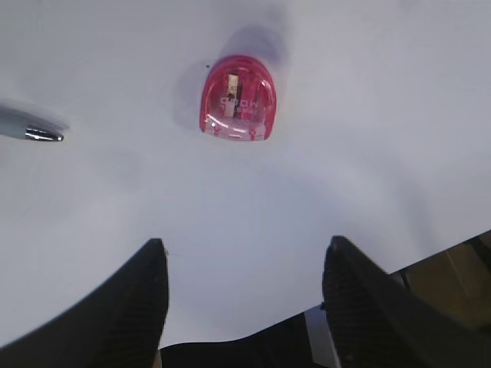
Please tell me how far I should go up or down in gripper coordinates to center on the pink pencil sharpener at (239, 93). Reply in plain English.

The up/down move of the end effector in its own frame that lines it up with the pink pencil sharpener at (239, 93) is 3.2 cm up.

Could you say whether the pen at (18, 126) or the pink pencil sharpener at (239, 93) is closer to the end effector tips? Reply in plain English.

Checking the pen at (18, 126) against the pink pencil sharpener at (239, 93), the one nearer my gripper is the pink pencil sharpener.

